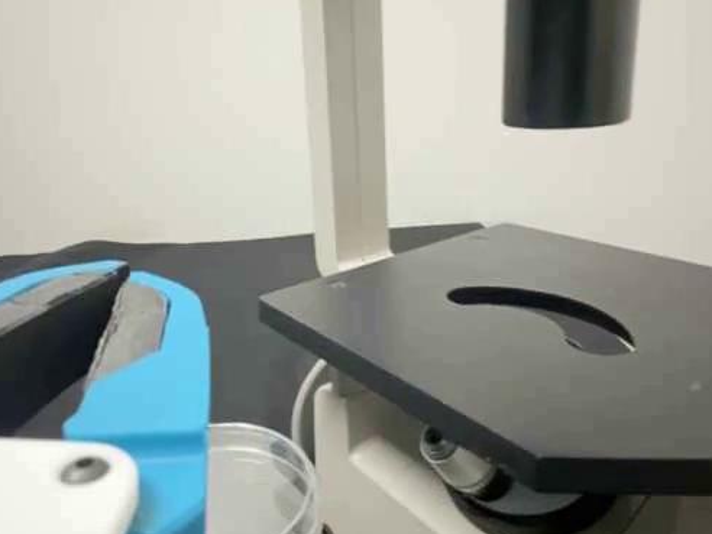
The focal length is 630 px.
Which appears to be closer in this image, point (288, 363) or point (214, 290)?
point (288, 363)

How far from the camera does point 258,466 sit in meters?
0.267

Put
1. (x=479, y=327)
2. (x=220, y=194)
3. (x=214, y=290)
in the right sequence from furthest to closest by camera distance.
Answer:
(x=220, y=194), (x=214, y=290), (x=479, y=327)

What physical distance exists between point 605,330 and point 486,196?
2.729ft

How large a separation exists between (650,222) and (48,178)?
40.55 inches

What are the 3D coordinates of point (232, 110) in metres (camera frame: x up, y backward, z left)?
(0.267, -1.054, 0.211)

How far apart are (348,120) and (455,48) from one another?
2.374ft

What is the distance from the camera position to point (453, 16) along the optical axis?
0.990 meters

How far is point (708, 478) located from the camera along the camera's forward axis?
17.9 centimetres

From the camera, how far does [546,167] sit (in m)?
1.068

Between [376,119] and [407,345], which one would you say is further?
[376,119]

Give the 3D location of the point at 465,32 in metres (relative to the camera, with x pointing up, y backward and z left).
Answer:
(0.371, -0.998, -0.172)

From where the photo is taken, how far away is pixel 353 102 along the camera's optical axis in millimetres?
350

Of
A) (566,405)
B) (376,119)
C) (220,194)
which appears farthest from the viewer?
(220,194)

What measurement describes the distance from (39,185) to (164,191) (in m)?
0.216

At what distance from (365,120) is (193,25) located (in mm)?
771

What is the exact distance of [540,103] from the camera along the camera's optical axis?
0.234 meters

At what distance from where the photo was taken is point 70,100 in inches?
40.60

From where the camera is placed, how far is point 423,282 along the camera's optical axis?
31.0cm

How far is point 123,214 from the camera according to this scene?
1.102 metres

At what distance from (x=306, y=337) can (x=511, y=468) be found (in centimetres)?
10.9

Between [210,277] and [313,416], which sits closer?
[313,416]

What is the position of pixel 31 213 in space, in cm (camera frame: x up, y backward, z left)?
(9.5, -109.1, 57.7)
